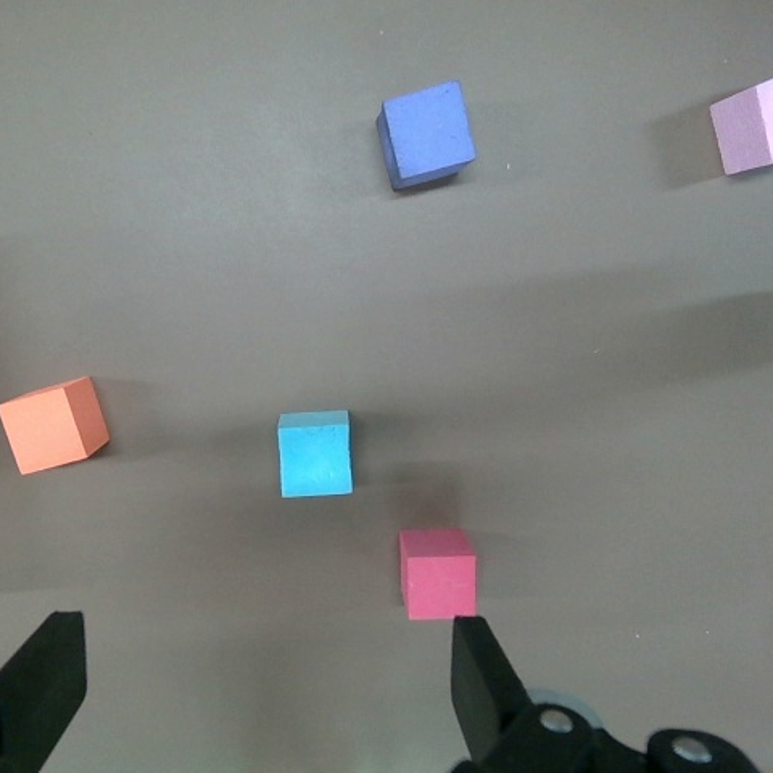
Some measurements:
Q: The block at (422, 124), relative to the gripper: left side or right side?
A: From the hand's current position, the block at (422, 124) is to the right.
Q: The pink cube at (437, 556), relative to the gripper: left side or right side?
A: From the hand's current position, the pink cube at (437, 556) is to the right.
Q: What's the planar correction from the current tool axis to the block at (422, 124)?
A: To center the block at (422, 124) on the tool axis, the gripper moves 9.3 cm right and 23.5 cm up.
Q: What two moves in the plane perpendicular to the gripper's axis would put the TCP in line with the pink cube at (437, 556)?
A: The in-plane displacement from the gripper axis to the pink cube at (437, 556) amounts to 11.6 cm right and 10.6 cm down.
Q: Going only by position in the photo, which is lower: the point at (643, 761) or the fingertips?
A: The point at (643, 761) is lower in the photo.
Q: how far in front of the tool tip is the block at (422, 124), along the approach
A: Along the tool axis, the block at (422, 124) sits beyond the tool tip by 32.1 cm.
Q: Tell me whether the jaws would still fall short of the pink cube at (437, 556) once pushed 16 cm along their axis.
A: Yes
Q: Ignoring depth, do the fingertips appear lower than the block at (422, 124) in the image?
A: Yes.
